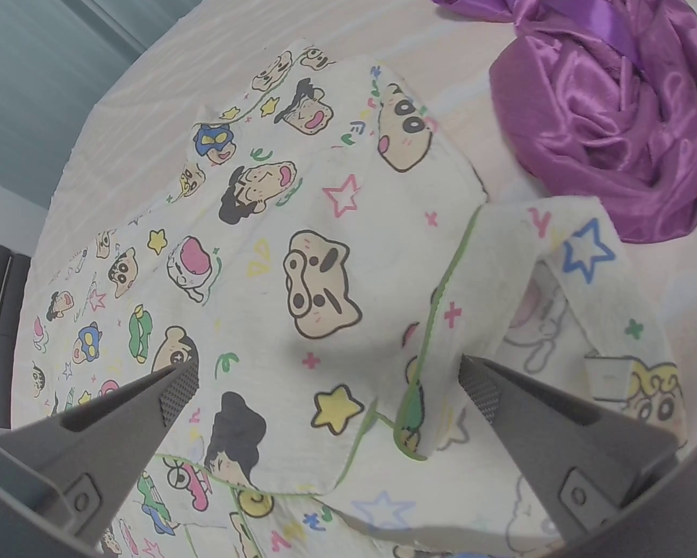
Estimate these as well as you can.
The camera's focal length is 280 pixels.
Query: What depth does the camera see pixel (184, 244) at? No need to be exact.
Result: Looks like 19 cm.
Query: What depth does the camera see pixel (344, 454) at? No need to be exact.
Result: Looks like 13 cm.
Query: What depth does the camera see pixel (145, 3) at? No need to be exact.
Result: Looks like 62 cm.
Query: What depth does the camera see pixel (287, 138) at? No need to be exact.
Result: Looks like 17 cm.
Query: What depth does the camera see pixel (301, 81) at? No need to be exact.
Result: Looks like 18 cm.
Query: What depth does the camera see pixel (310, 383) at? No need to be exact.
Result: Looks like 13 cm.
